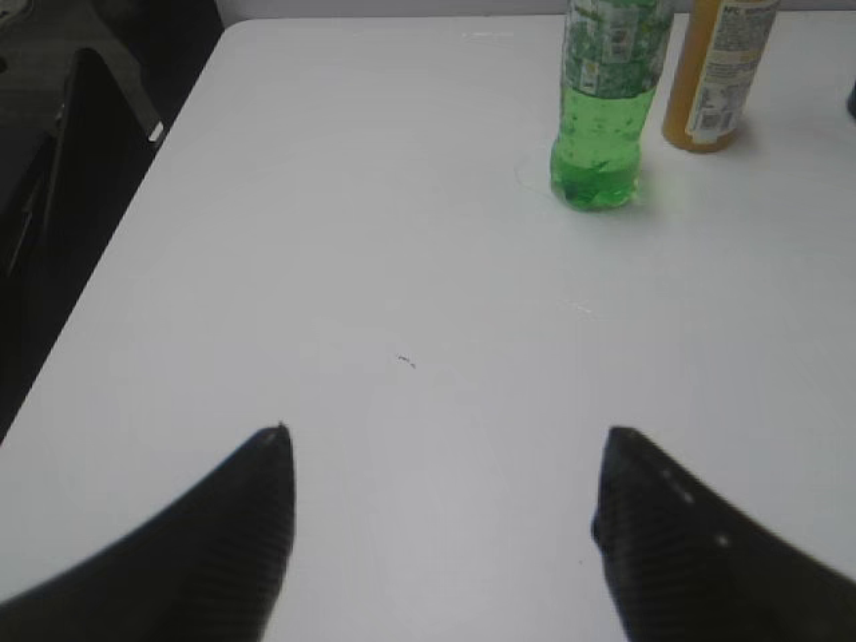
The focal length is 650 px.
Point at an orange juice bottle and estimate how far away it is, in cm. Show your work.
Location: (720, 72)
Edges: (679, 62), (754, 81)
Apparent span = √((754 - 679)² + (81 - 62)²) = 77 px
Actual span ≈ 5.2 cm
Depth = focal length × actual span / apparent span = 650 × 5.2 / 77 = 43.9 cm
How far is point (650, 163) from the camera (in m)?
0.50
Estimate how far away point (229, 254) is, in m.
0.47
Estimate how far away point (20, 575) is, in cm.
33.7
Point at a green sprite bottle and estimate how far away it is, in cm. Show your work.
Location: (603, 114)
Edges: (559, 98), (650, 107)
Apparent span = √((650 - 559)² + (107 - 98)²) = 91 px
Actual span ≈ 5.5 cm
Depth = focal length × actual span / apparent span = 650 × 5.5 / 91 = 39.3 cm
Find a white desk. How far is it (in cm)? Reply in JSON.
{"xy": [335, 241], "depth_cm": 47.1}
